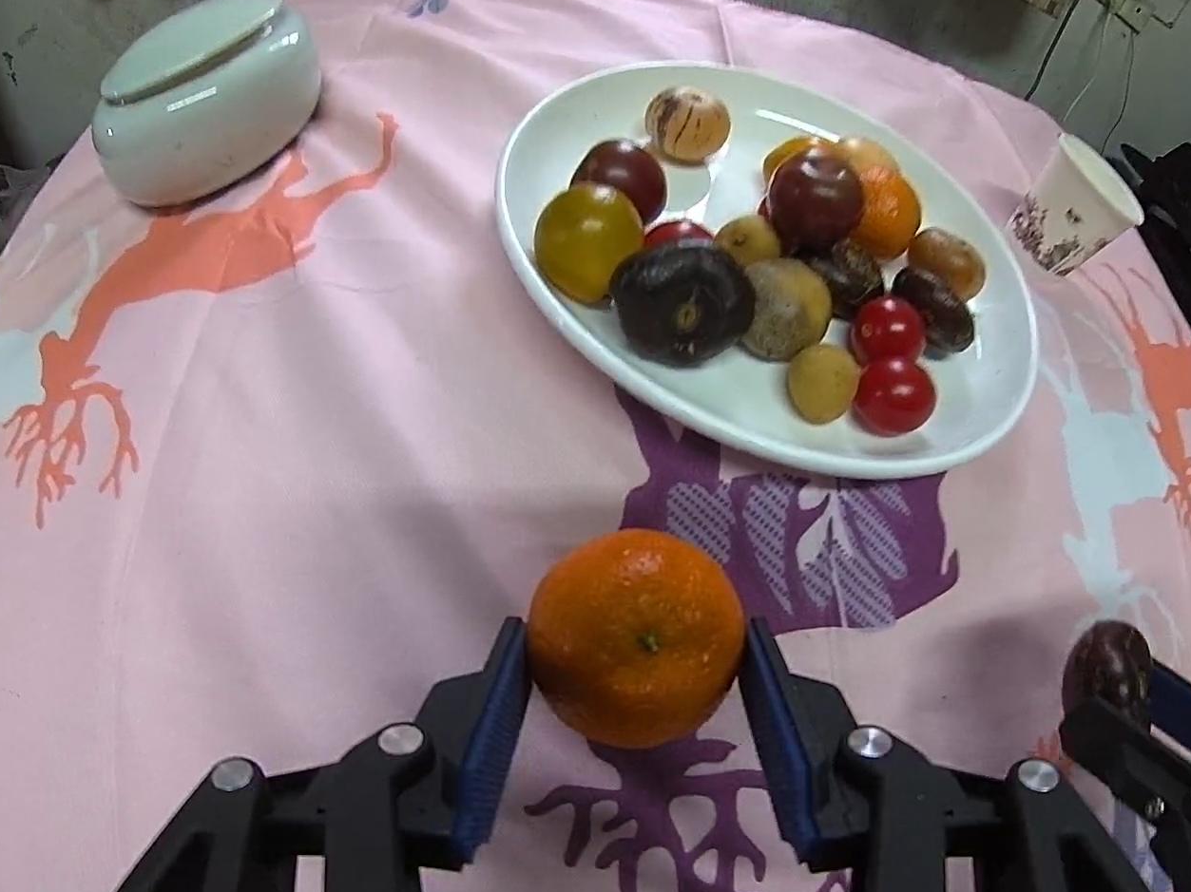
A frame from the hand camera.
[request] If you slide a card upward over the picture from the bottom, which of the orange at 635,622 or the paper cup disappears later?
[reply] the paper cup
[request] In a y-up frame laid over the photo, is the y component of the offset vector from the orange at 635,622 toward the paper cup negative or positive?
[reply] positive
[request] Sweeping the paper cup closer to the orange at 635,622: fingers go on which side of the paper cup, left or right, in the camera view?
[reply] right
[request] Suppose the paper cup moved straight down the image without any sideways drift. Would it end up in the left half of the frame?
[reply] no
[request] If the arm drove the camera straight at either of the paper cup or the orange at 635,622 at the same speed, which would leave less time to stop before impact?
[reply] the orange
